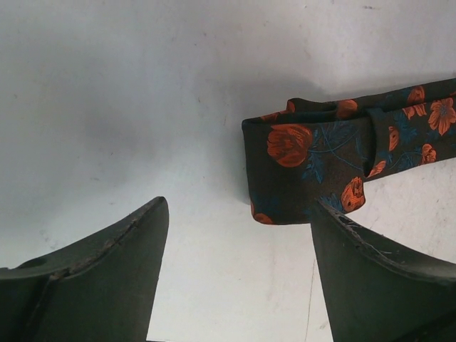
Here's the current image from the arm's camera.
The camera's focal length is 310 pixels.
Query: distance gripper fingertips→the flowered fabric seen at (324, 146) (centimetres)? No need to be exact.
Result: The gap is 6 cm.
